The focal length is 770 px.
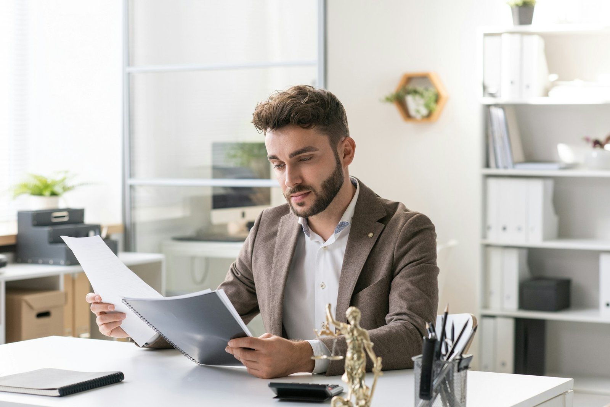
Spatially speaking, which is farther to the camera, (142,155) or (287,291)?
(142,155)

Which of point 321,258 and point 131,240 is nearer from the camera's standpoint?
point 321,258

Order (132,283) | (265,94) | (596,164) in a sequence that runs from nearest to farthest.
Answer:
(132,283)
(596,164)
(265,94)

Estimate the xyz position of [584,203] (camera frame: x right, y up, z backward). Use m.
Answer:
(1.47, 0.00, -4.05)

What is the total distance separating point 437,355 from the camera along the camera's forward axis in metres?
1.29

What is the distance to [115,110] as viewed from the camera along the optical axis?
5.14 meters

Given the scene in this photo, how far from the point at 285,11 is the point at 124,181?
5.17 feet

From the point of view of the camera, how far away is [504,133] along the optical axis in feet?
12.9

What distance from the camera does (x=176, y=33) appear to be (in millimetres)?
4922

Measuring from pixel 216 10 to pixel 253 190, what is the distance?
1.15 m

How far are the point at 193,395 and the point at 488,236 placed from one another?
2739 mm

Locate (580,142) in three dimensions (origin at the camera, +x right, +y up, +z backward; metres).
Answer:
(1.45, 0.32, -4.05)

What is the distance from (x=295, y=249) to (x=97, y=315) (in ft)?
1.86

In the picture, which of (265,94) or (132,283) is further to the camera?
(265,94)

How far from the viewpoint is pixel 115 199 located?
5.16m

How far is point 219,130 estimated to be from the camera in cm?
480

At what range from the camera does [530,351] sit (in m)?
3.96

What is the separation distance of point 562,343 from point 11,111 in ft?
11.3

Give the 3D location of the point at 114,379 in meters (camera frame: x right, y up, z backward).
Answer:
(-0.40, -0.37, -1.63)

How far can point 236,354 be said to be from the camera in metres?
1.64

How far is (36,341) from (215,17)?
311 centimetres

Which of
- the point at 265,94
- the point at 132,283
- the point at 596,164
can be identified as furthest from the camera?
the point at 265,94

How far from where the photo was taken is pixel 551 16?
4.03m
